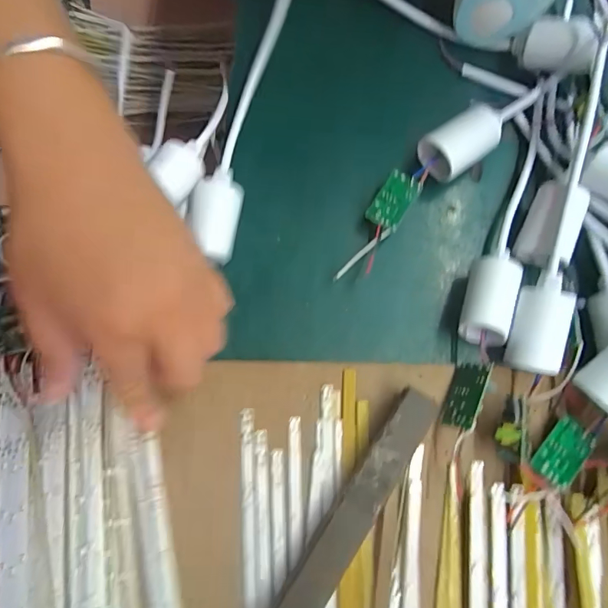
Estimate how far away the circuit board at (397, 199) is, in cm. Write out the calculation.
Edge pixels: (416, 173), (378, 228)
Actual size ≈ 4.0 cm
Apparent size = √((416 - 378)² + (228 - 173)²) = 67 px
Focal length ≈ 430 px
Depth = focal length · actual size / apparent size = 430 · 4.0 / 67 = 25.7 cm
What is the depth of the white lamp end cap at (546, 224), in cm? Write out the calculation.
Edge pixels: (565, 184), (537, 267)
Actual size ≈ 5.1 cm
Apparent size = √((565 - 537)² + (267 - 184)²) = 88 px
Depth = focal length · actual size / apparent size = 430 · 5.1 / 88 = 24.9 cm
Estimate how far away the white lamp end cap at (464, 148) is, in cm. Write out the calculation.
Edge pixels: (423, 168), (500, 116)
Actual size ≈ 5.7 cm
Apparent size = √((500 - 423)² + (168 - 116)²) = 93 px
Depth = focal length · actual size / apparent size = 430 · 5.7 / 93 = 26.4 cm
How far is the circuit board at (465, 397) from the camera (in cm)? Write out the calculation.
Edge pixels: (482, 363), (461, 430)
Actual size ≈ 3.9 cm
Apparent size = √((482 - 461)² + (430 - 363)²) = 70 px
Depth = focal length · actual size / apparent size = 430 · 3.9 / 70 = 24.0 cm
